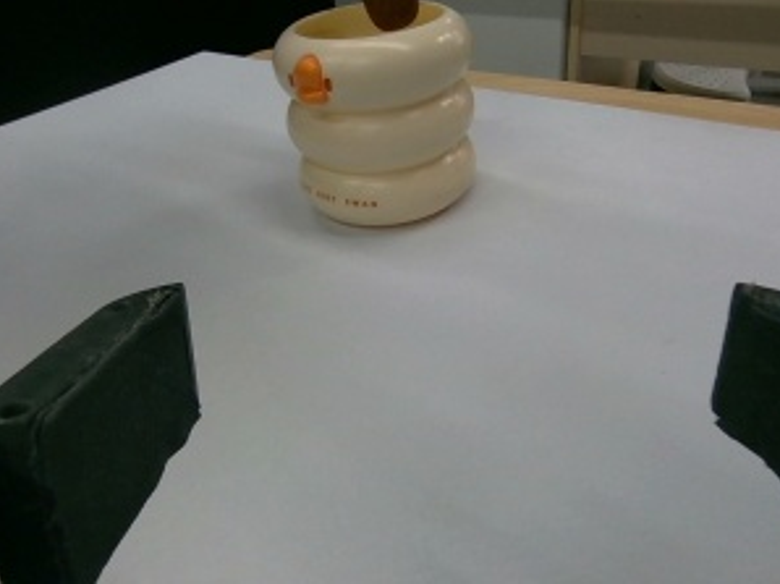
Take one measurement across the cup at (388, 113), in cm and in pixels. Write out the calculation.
Physical span ≈ 9.5 cm
Edge pixels: (288, 118), (471, 110)
Span in pixels = sqrt((471 - 288)^2 + (118 - 110)^2) = 183 px
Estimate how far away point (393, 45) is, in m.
0.26
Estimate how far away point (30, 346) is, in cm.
26.1
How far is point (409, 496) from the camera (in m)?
0.18
